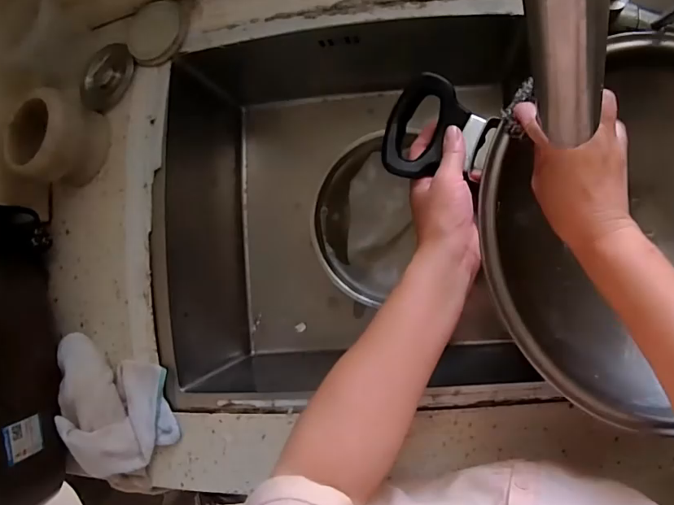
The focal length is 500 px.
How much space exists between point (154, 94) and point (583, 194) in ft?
1.561

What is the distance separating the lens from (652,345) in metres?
0.273

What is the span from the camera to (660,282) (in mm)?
276

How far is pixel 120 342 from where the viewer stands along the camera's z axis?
0.541m

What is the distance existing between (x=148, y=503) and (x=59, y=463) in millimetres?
245

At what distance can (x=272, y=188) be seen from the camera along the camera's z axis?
0.738 meters

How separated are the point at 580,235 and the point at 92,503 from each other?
0.850 m

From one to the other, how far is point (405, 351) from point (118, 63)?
488 millimetres

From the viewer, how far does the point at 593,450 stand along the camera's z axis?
17.04 inches

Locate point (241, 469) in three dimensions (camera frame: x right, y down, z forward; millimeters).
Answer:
(-115, 235, 512)

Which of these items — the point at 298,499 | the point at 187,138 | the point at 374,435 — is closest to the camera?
the point at 298,499

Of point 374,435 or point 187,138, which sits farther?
point 187,138

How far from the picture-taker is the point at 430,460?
47.1 cm

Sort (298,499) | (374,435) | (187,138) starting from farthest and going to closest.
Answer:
1. (187,138)
2. (374,435)
3. (298,499)

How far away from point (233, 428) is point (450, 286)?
304 mm

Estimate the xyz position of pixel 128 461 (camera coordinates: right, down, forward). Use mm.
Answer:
(-249, 224, 499)

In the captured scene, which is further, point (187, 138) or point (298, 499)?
point (187, 138)

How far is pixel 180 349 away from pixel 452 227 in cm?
35.5

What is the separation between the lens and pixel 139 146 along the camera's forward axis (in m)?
0.546

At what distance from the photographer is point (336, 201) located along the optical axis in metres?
0.666

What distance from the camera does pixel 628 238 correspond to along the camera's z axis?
11.57 inches

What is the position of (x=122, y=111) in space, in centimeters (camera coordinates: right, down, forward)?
(-26.6, -17.3, 55.0)
